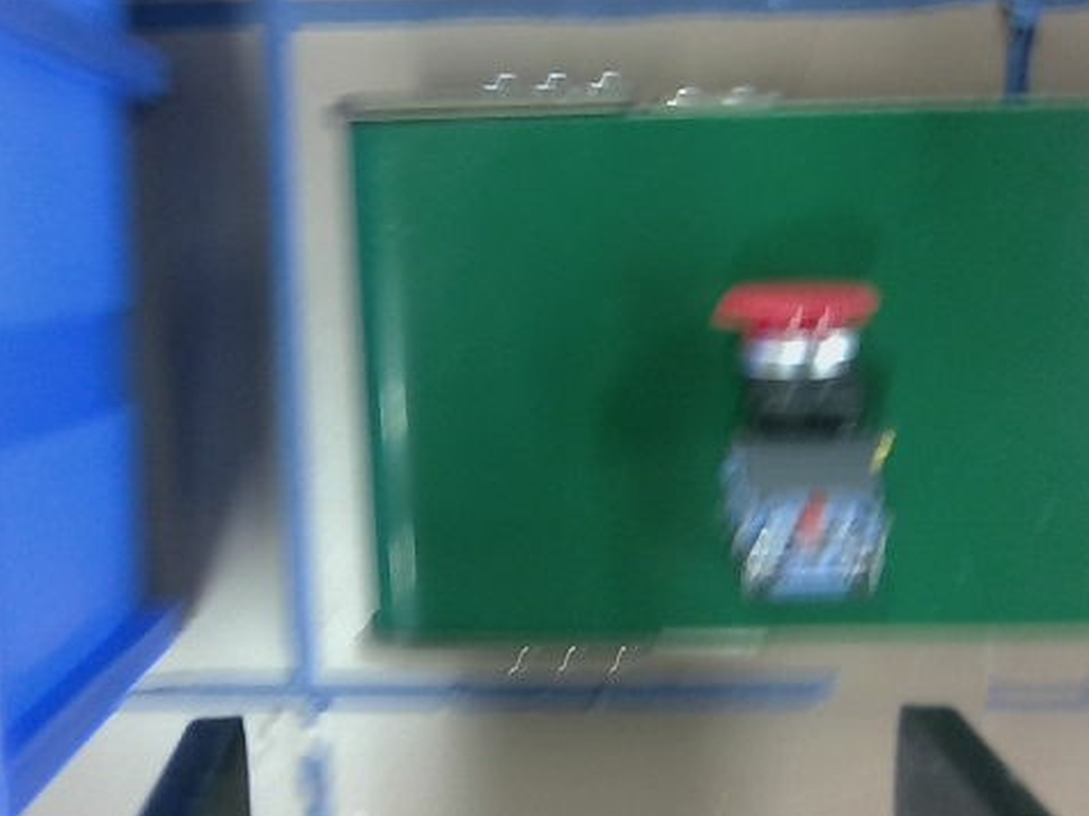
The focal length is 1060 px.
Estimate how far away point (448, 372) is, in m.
0.29
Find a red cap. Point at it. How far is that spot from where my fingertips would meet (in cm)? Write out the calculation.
Where the fingertips would meet: pixel (563, 738), depth ≈ 16.0 cm
Red cap: pixel (753, 308), depth ≈ 28.9 cm
Forward = object depth - fingertip depth = 28.9 - 16.0 = 12.9 cm
Right of the fingertips ≈ 6.2 cm
Down from the fingertips ≈ -7.1 cm
Straight-line distance = √(forward² + right² + down²) = √(12.9² + 6.2² + (-7.1)²) = 16.0 cm
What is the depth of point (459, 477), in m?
0.30
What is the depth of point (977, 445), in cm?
29.4
